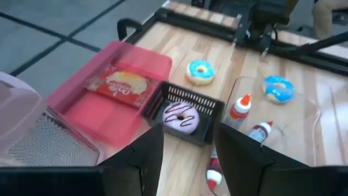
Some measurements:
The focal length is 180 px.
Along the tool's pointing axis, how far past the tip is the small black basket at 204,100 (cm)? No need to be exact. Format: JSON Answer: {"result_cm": 29}
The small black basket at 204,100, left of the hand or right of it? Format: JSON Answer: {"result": "right"}
